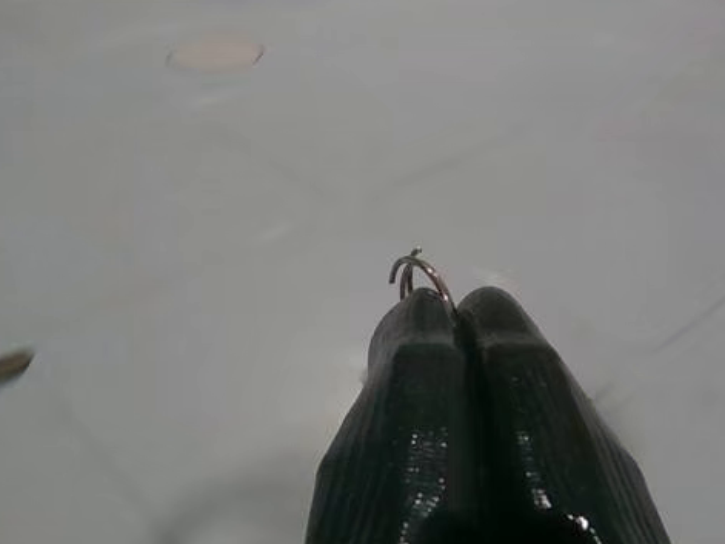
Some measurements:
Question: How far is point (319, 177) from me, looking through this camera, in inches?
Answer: approximately 9 inches

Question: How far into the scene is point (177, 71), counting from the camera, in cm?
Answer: approximately 31 centimetres

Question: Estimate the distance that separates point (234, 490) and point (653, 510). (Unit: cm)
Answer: approximately 9 centimetres

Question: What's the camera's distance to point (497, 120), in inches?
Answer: approximately 10 inches

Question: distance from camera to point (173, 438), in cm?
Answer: approximately 14 centimetres

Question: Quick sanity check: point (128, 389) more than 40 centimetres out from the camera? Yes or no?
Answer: no

